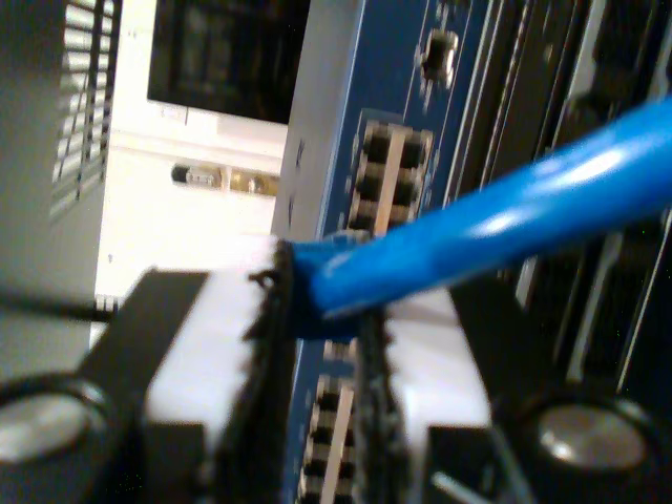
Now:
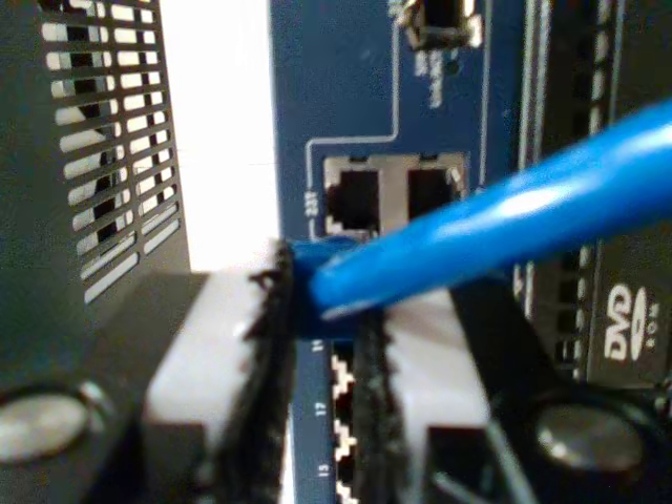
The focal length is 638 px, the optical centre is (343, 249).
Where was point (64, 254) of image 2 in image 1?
[47, 170]
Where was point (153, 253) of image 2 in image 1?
[89, 192]
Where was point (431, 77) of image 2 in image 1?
[426, 92]
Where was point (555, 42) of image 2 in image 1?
[486, 90]
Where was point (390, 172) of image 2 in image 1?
[397, 135]
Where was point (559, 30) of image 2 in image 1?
[488, 85]
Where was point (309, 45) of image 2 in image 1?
[373, 64]
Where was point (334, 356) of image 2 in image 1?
[346, 226]
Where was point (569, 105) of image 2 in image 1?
[486, 119]
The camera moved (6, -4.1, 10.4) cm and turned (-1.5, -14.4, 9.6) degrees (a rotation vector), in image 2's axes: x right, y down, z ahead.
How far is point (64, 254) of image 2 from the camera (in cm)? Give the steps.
In image 1: (47, 170)
Lens distortion: small
Corrected for the turn = (47, 170) rotated by (1.5, 14.4, -9.6) degrees = (214, 194)
Shift in x = 214 - 64 = 150 px
Pixels from centre = 214 - 343 = -129 px
Depth = (focal length * move right - pixels from centre * move ahead) / shift = (638 * 6 - (-129) * 10.4) / 150 = (3828 - (-1341.6)) / 150 = 5169.6 / 150 = 34.5 cm
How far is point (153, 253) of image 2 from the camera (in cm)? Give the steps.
In image 1: (89, 192)
Lens distortion: small
Corrected for the turn = (89, 192) rotated by (1.5, 14.4, -9.6) degrees = (253, 207)
Shift in x = 253 - 153 = 100 px
Pixels from centre = 253 - 343 = -90 px
Depth = (focal length * move right - pixels from centre * move ahead) / shift = (638 * 6 - (-90) * 10.4) / 100 = (3828 - (-936)) / 100 = 4764 / 100 = 47.6 cm
